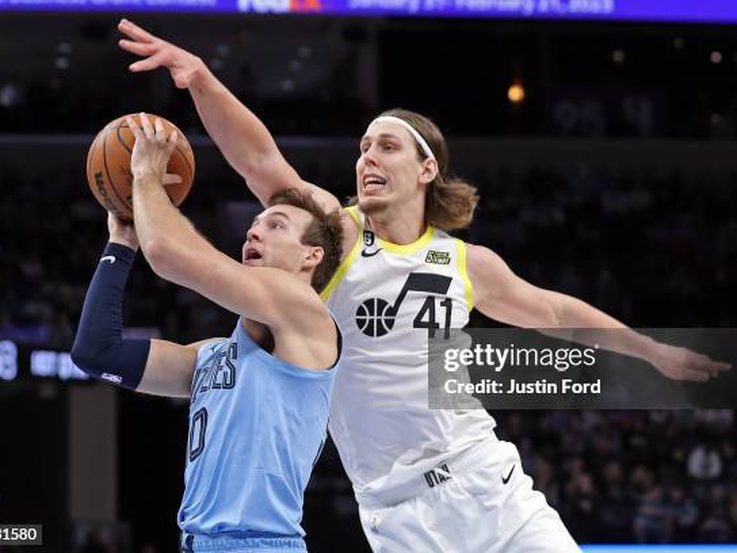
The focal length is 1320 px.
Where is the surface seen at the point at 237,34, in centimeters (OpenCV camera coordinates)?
(-244, -452, 2455)

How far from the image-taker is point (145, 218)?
4.20 metres

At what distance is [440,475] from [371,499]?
31cm

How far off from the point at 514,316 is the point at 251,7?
9793 millimetres

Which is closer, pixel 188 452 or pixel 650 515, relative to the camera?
pixel 188 452

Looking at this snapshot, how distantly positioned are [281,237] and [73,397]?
48.3ft

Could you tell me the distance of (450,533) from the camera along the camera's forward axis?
518cm

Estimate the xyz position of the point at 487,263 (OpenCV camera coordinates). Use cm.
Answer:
(50, -5, 551)

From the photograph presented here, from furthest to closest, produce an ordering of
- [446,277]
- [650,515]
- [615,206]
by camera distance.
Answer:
[615,206] > [650,515] > [446,277]

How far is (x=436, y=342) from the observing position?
532 cm

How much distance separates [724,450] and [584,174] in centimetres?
867

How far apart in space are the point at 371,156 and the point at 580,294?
13898mm

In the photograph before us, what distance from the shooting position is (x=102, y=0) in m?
14.7

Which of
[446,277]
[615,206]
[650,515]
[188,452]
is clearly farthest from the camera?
[615,206]

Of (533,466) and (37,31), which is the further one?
(37,31)

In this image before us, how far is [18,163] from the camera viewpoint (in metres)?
22.1

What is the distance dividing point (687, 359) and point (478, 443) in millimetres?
988

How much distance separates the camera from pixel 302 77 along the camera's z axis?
27.4 m

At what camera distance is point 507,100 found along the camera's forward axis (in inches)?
1007

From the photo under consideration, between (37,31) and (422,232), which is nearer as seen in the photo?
(422,232)

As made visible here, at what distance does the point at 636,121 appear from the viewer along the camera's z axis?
25.0 metres

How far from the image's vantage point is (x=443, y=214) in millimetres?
5594

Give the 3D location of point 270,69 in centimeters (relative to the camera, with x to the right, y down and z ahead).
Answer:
(-201, -424, 2696)
